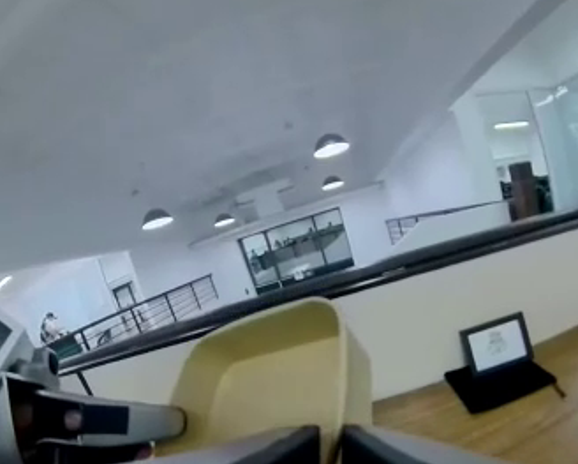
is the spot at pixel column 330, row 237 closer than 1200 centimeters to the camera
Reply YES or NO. YES.
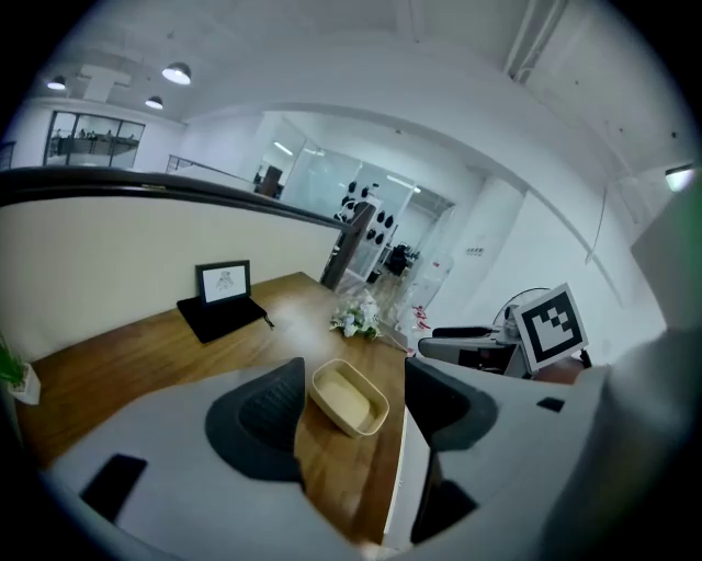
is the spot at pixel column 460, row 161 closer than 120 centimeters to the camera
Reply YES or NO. NO.
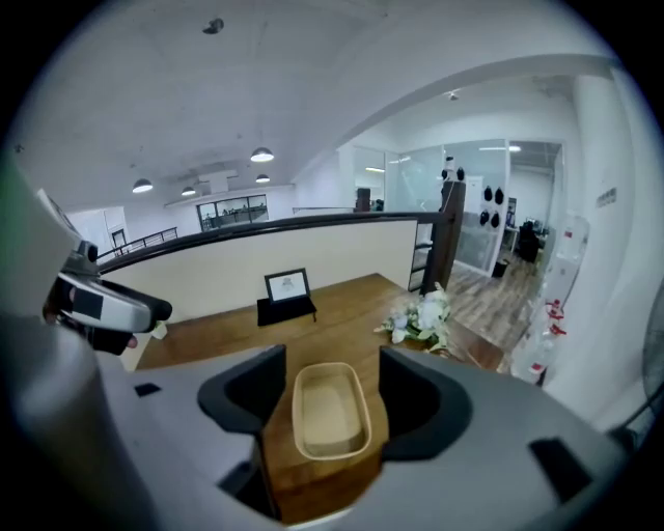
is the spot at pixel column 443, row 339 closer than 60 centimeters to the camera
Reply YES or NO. YES.
